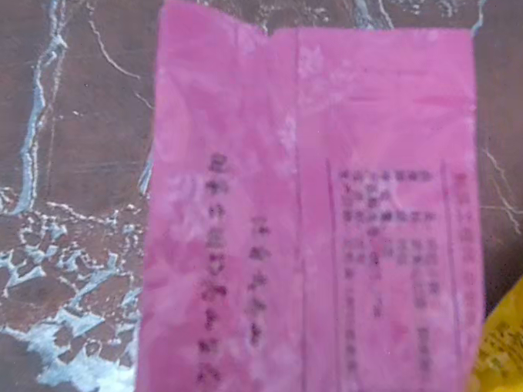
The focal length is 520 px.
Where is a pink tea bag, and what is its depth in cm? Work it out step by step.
Location: (299, 252)
Edges: (141, 304), (479, 327)
Apparent span = sqrt((479 - 141)^2 + (327 - 304)^2) = 339 px
Actual span ≈ 4.7 cm
Depth = focal length * actual span / apparent span = 520 * 4.7 / 339 = 7.2 cm
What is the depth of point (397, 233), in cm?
7.4
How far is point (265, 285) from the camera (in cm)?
7.1
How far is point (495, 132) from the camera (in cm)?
18.3
